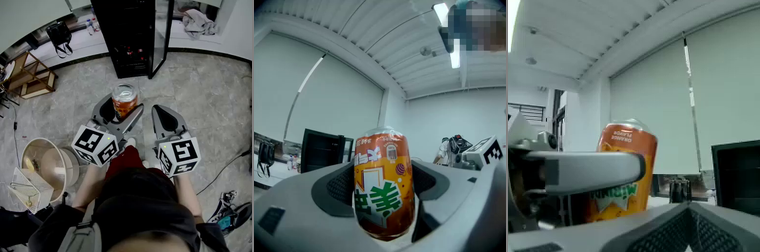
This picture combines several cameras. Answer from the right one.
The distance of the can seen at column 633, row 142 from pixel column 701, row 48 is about 1.78 m.
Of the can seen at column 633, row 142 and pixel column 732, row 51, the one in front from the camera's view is the can seen at column 633, row 142.
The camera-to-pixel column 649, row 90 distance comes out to 2.05 m.
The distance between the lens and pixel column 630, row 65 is 2.47 m.
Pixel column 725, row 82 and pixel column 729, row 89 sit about 0.10 m from each other.
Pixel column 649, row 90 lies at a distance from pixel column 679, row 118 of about 0.68 m.
